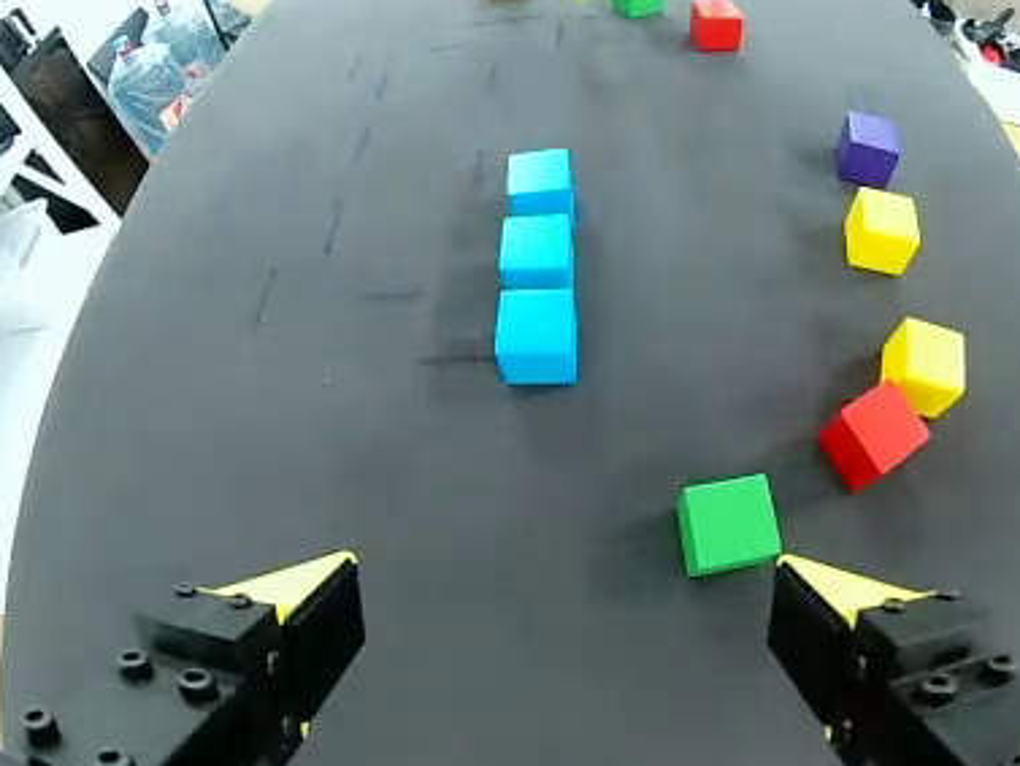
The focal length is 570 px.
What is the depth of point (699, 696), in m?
0.182
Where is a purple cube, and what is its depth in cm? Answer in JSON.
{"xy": [872, 139], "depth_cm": 26.5}
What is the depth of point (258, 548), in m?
0.221
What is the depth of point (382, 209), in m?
0.308
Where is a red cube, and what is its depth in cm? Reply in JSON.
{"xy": [877, 431], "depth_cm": 19.3}
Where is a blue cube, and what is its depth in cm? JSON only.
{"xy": [534, 318], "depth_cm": 23.0}
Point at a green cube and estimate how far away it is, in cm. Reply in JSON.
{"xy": [729, 518], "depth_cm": 18.6}
